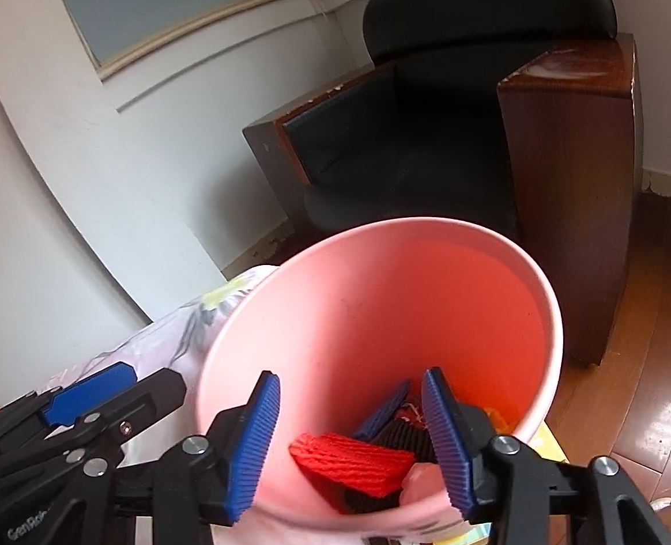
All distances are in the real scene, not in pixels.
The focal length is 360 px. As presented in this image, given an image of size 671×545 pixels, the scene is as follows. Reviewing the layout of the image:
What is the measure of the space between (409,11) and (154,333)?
3.570 feet

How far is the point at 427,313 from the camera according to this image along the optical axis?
0.973 feet

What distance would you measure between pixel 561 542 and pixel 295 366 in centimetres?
54.9

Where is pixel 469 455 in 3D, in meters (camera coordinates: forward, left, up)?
(0.073, -0.032, -0.044)

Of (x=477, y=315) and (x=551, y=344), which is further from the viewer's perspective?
(x=477, y=315)

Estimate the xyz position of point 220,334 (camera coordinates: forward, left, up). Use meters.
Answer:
(0.248, 0.084, -0.045)

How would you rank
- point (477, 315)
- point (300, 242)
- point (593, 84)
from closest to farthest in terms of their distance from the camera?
point (477, 315)
point (593, 84)
point (300, 242)

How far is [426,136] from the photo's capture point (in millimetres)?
844

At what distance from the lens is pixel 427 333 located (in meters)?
0.311

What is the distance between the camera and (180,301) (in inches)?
41.00

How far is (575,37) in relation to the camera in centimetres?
55.8

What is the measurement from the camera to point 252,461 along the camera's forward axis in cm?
8.4

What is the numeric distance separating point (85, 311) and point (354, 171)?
0.937 meters

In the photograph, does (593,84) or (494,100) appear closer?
(593,84)

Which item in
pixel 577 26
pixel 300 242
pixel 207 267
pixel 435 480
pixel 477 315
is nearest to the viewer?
pixel 435 480

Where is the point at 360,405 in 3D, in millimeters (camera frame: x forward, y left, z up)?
(352, -25, -139)

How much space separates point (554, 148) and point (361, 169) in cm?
51.3

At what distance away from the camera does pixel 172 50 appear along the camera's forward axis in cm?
95.4

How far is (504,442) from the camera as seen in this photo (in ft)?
0.241

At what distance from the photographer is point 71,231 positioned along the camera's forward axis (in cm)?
85.8

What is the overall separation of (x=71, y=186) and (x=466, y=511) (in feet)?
3.458

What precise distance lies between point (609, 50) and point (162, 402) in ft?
2.607

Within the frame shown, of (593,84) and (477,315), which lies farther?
(593,84)
